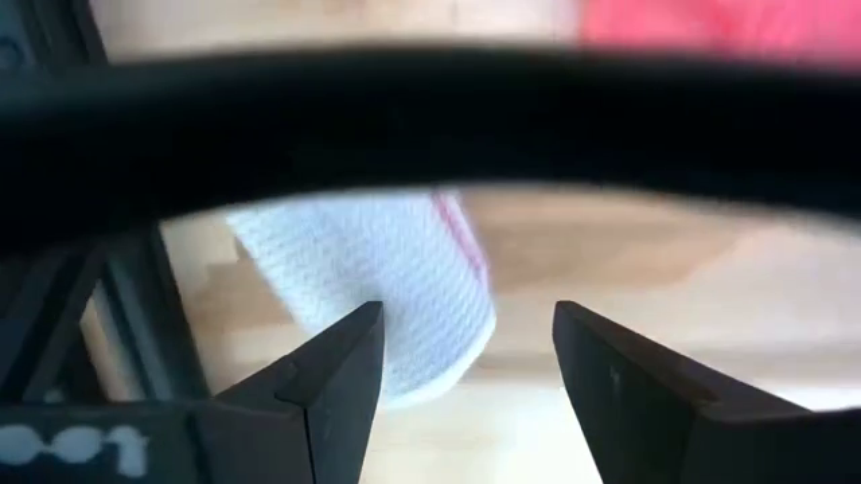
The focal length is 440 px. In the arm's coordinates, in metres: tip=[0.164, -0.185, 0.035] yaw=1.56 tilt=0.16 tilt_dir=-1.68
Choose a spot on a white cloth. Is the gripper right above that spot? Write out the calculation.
White cloth: at (370, 303)
Going straight down, the gripper lands at: (480, 285)
Gap right in the picture ≈ -0.024 m
Gap up in the picture ≈ 0.007 m (measured parallel to the ground, though from here the point appears below the landing spot)
Picture right, in the arm's axes = (cos(yaw), sin(yaw)) = (cos(1.56), sin(1.56)) = (0.011, 1.000)
Picture up, in the arm's axes = (-sin(yaw), cos(yaw)) = (-1.000, 0.011)
Move = gap right × picture right + gap up × picture up = -0.024 × (0.011, 1.000) + 0.007 × (-1.000, 0.011) = (-0.007, -0.024) m
Goal = tip + move = (0.164, -0.185) + (-0.007, -0.024) = (0.157, -0.209) m
Length of the move = √((-0.007)² + (-0.024)²) = 0.025 m
Lined up (within 0.02 m)? 0.025 ≥ 0.02, so no
